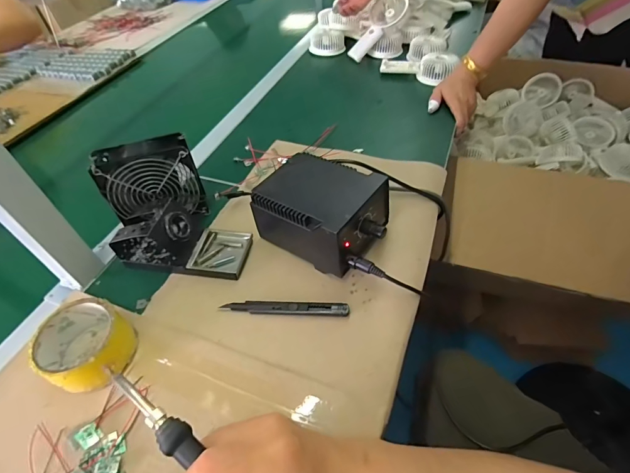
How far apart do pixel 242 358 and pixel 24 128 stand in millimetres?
781

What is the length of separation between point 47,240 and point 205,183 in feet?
0.774

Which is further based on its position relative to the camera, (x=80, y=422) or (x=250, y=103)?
(x=250, y=103)

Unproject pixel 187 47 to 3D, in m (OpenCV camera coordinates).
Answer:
(-0.394, -0.585, 1.129)

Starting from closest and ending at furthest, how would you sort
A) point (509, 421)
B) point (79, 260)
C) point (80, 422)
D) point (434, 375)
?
1. point (80, 422)
2. point (79, 260)
3. point (509, 421)
4. point (434, 375)

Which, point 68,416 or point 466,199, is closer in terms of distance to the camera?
point 68,416

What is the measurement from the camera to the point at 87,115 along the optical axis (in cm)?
93.1

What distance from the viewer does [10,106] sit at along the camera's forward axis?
2.836 feet

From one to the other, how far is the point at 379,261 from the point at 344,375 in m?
0.156

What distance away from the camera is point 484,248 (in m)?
0.698

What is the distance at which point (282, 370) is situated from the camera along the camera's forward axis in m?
0.384

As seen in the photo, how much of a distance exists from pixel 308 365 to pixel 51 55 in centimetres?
118.6

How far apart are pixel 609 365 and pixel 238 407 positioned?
1.174 m

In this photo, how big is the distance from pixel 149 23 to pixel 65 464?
1.300 m

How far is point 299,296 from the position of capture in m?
0.432

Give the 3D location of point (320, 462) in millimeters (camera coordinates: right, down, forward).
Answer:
(4, 164, 266)

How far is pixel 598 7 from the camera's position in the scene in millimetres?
784

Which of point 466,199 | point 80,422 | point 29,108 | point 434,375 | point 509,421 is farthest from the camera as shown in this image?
point 29,108

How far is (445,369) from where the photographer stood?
0.564 meters

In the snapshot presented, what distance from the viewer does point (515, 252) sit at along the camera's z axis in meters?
0.690

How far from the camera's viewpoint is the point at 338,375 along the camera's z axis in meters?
0.377

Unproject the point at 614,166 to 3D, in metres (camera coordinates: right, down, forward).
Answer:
(0.720, -0.169, 0.875)

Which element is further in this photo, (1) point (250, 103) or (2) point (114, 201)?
(1) point (250, 103)
